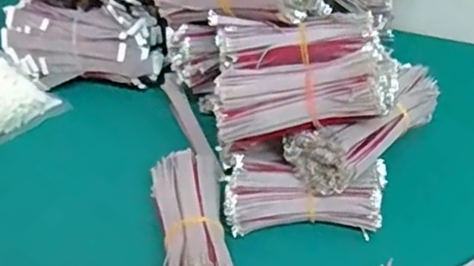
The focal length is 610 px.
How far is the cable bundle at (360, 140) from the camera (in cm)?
37.8
